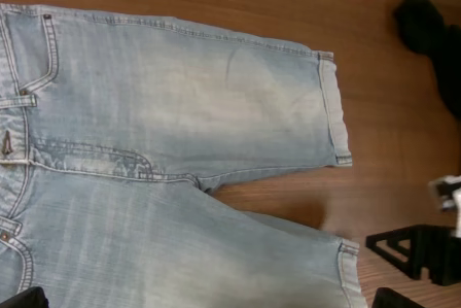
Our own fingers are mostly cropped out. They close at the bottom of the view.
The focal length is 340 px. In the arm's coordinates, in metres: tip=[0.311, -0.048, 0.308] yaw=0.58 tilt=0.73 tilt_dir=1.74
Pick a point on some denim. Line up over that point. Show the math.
Denim: at (151, 108)
Where the gripper would land: (119, 265)
Error right in the picture ≈ 0.028 m
Error up in the picture ≈ 0.202 m
Picture right, in the arm's axes = (cos(yaw), sin(yaw)) = (cos(0.58), sin(0.58)) = (0.836, 0.548)
Picture up, in the arm's axes = (-sin(yaw), cos(yaw)) = (-0.548, 0.836)
Move = error right · picture right + error up · picture up = 0.028 · (0.836, 0.548) + 0.202 · (-0.548, 0.836) = (-0.087, 0.184) m
Goal = tip + move = (0.311, -0.048) + (-0.087, 0.184) = (0.224, 0.136) m
Length of the move = √((-0.087)² + 0.184²) = 0.204 m
Lined up before moving (within 0.02 m)? 0.204 ≥ 0.02, so no
